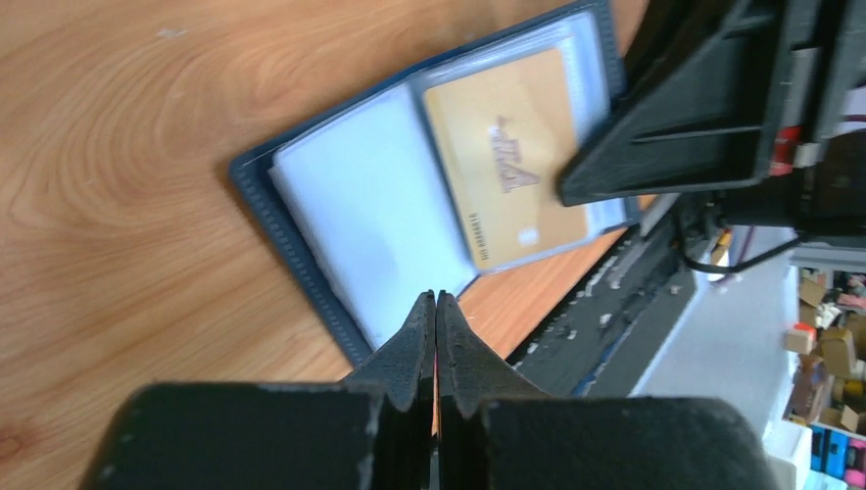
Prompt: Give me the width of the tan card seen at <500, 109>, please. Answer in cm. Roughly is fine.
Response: 5 cm

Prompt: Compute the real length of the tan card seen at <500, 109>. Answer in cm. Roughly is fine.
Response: 8 cm

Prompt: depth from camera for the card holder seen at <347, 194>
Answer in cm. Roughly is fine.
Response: 17 cm

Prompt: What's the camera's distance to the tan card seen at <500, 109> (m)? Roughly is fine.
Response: 0.17 m

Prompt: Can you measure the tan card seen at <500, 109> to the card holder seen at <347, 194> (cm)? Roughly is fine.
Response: 7 cm

